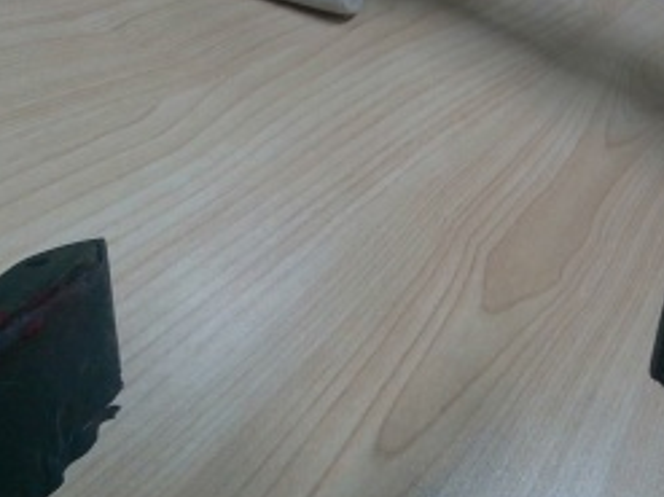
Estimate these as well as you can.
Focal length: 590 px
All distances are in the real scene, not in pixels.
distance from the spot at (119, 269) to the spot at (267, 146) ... 0.07 m
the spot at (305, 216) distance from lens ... 0.18 m
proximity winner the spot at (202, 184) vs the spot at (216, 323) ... The spot at (216, 323)
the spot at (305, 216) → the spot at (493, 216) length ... 0.07 m
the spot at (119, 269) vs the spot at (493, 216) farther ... The spot at (493, 216)
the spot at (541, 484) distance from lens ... 0.14 m
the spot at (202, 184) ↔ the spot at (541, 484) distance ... 0.13 m
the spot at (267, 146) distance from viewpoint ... 0.20 m
